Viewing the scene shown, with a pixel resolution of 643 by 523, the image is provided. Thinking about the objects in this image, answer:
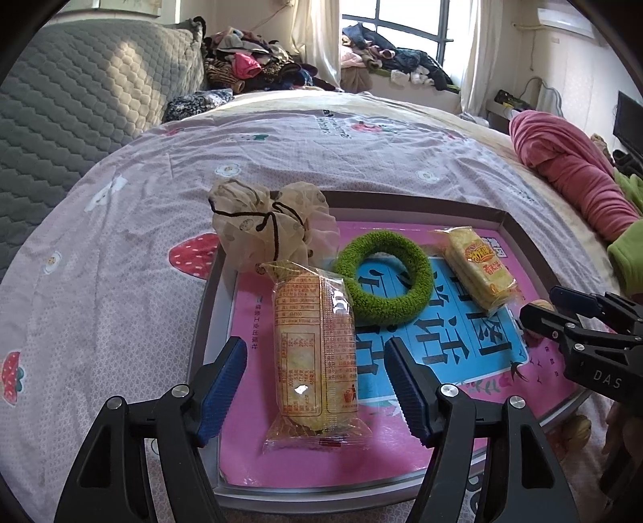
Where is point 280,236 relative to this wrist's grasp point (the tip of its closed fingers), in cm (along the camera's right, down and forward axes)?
(-2.2, -5.9, 1.8)

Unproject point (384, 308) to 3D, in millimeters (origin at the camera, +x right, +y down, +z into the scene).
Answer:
(41, 20, 149)

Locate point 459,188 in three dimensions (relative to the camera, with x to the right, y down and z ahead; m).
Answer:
(0.197, -0.121, 0.290)

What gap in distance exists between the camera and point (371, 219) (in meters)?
0.232

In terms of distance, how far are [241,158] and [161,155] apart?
0.186 m

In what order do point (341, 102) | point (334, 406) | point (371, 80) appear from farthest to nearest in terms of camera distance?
point (371, 80)
point (341, 102)
point (334, 406)

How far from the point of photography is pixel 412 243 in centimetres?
18.4

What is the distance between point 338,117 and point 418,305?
1.837ft

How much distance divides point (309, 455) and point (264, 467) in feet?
0.081

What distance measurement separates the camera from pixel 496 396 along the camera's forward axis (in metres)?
0.122

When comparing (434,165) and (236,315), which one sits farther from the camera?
(434,165)

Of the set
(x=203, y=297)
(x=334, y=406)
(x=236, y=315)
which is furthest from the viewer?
(x=236, y=315)

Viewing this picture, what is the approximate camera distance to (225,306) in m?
0.155

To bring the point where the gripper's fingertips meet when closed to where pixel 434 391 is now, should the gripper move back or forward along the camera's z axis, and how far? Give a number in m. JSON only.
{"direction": "back", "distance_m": 0.058}

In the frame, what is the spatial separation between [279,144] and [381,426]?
0.389 metres

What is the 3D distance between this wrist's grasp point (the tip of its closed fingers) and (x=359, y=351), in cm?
3.4

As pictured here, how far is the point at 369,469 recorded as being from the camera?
99 mm

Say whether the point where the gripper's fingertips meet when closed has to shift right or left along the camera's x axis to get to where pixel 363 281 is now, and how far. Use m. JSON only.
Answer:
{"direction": "right", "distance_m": 0.035}

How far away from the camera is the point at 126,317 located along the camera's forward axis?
148 millimetres

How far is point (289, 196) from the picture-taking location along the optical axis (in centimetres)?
16.7

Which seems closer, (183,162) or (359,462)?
(359,462)

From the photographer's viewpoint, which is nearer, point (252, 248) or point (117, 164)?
point (252, 248)

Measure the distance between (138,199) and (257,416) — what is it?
0.983 feet

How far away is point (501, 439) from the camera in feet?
0.168

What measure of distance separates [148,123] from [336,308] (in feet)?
3.105

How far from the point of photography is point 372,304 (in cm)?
15.1

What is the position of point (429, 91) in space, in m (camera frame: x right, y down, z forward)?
(1.181, -1.943, 1.877)
